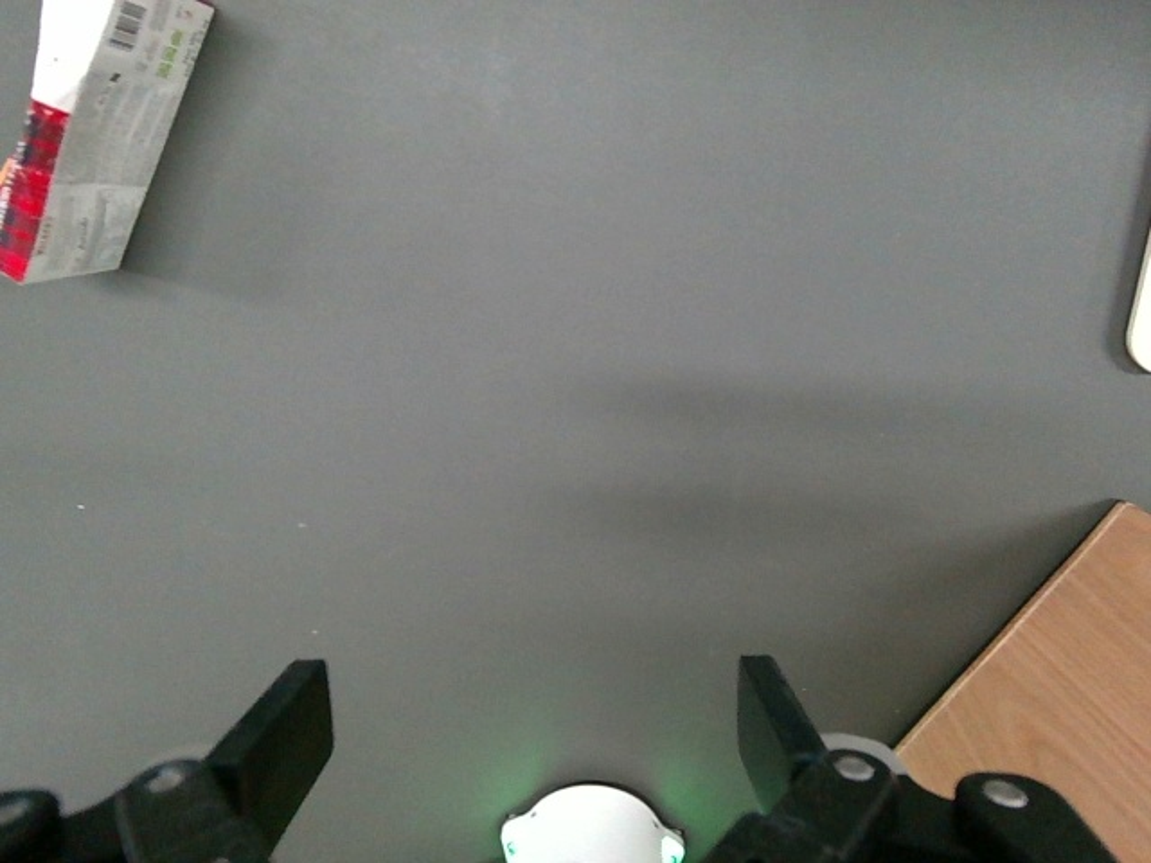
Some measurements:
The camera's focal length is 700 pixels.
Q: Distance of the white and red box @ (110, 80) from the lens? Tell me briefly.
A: The distance from the camera to the white and red box @ (110, 80) is 17.2 in.
